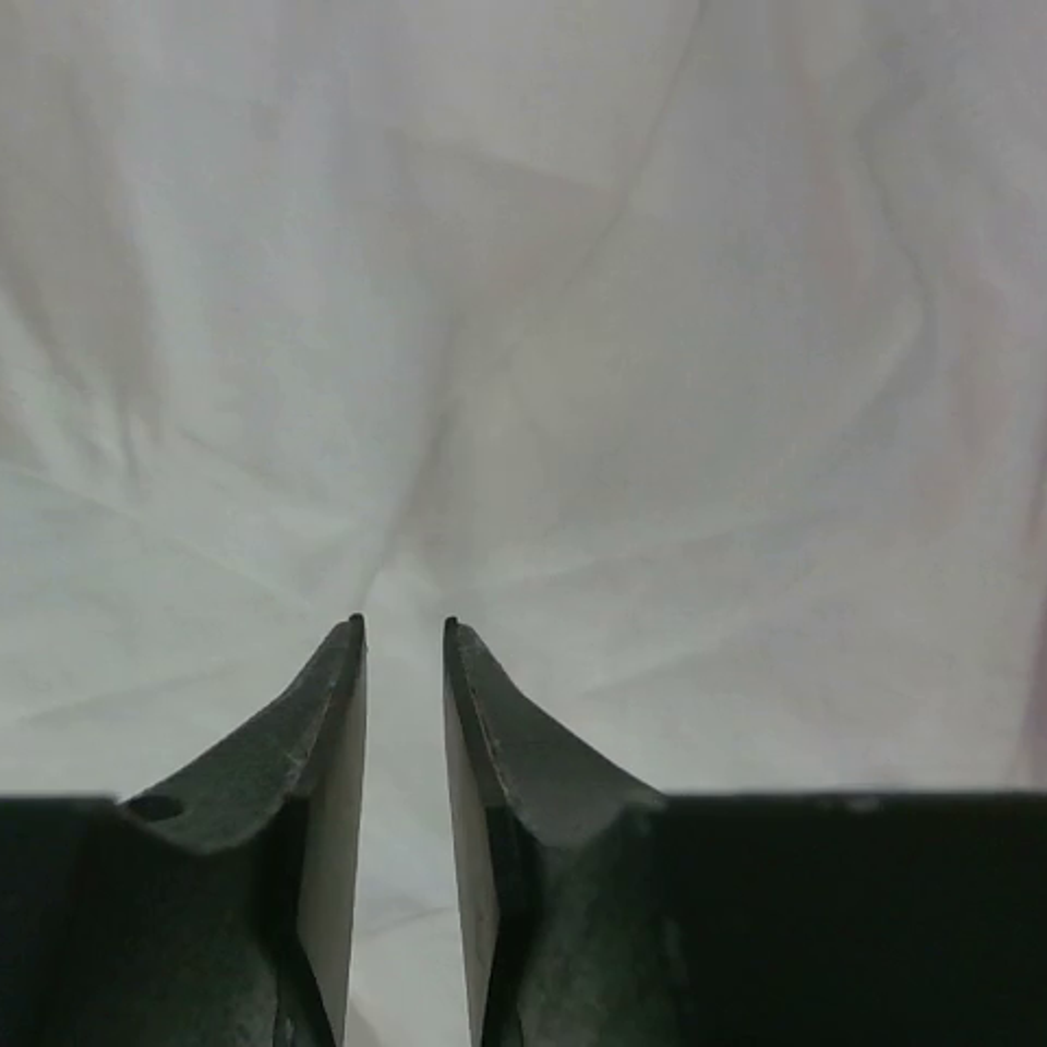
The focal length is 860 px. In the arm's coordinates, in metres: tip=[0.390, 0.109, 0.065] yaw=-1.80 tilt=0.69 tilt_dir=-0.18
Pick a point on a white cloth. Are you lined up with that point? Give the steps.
White cloth: pixel (653, 339)
Where the gripper would land, going straight down: (413, 582)
Offset right in the image: about 0.052 m
Offset up in the image: about 0.053 m
Image right, in the arm's axes = (cos(yaw), sin(yaw)) = (cos(-1.80), sin(-1.80)) = (-0.227, -0.974)
Image up, in the arm's axes = (-sin(yaw), cos(yaw)) = (0.974, -0.227)
Move = offset right * image right + offset up * image up = 0.052 * (-0.227, -0.974) + 0.053 * (0.974, -0.227) = (0.040, -0.063) m
Target = tip + move = (0.390, 0.109) + (0.040, -0.063) = (0.430, 0.046) m
Distance to move = sqrt(0.040^2 + (-0.063)^2) = 0.075 m
Lined up (within 0.02 m)? 0.075 >= 0.02, so no
